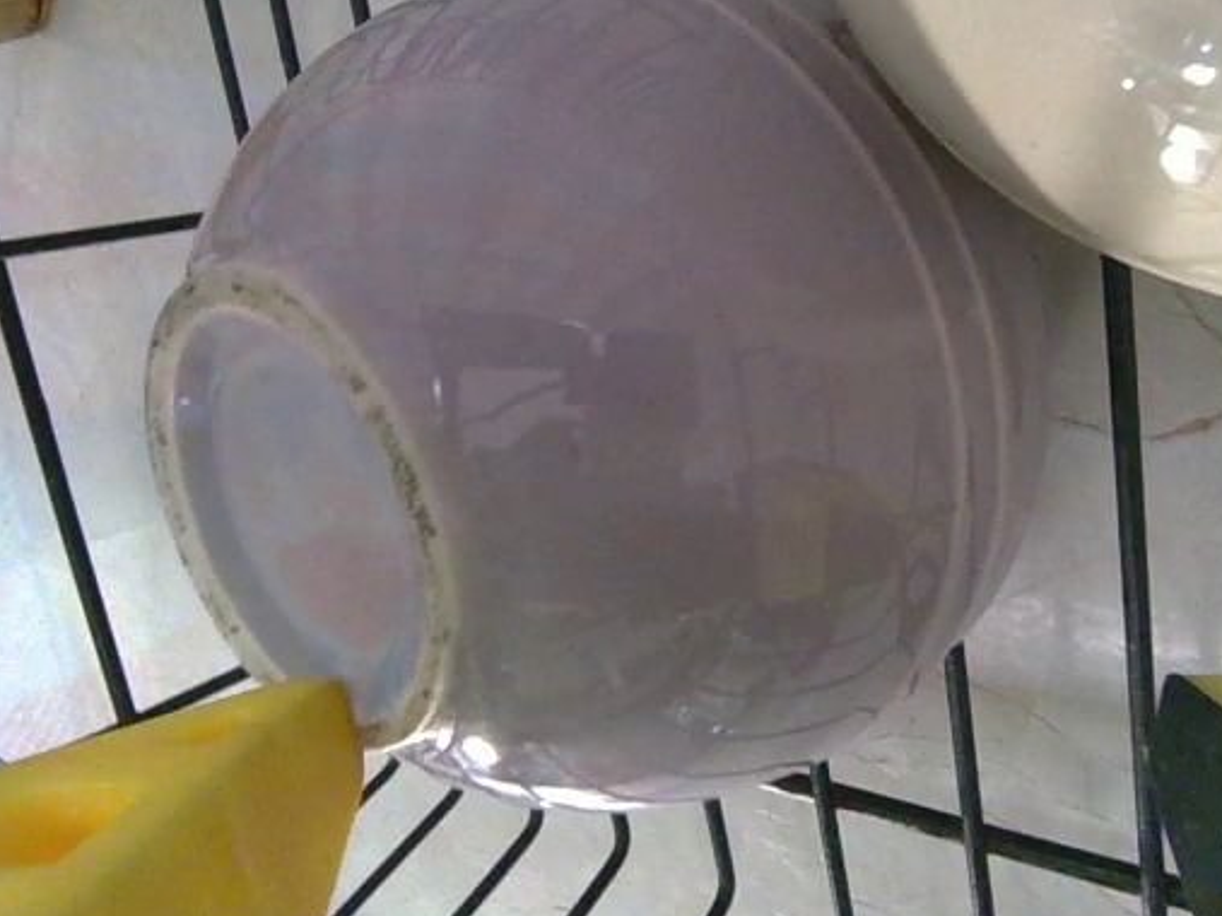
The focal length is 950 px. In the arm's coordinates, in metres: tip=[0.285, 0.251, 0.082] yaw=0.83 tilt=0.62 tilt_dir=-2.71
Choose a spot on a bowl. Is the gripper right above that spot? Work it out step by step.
Bowl: at (594, 365)
Going straight down, the gripper lands at: (758, 724)
Error right in the image ≈ -0.011 m
Error up in the image ≈ 0.037 m
Image right, in the arm's axes = (cos(yaw), sin(yaw)) = (cos(0.83), sin(0.83)) = (0.675, 0.738)
Image up, in the arm's axes = (-sin(yaw), cos(yaw)) = (-0.738, 0.675)
Move = error right * image right + error up * image up = -0.011 * (0.675, 0.738) + 0.037 * (-0.738, 0.675) = (-0.035, 0.017) m
New position = tip + move = (0.285, 0.251) + (-0.035, 0.017) = (0.250, 0.268) m
Length of the move = sqrt((-0.035)^2 + 0.017^2) = 0.039 m
Lined up (within 0.02 m)? 0.039 >= 0.02, so no
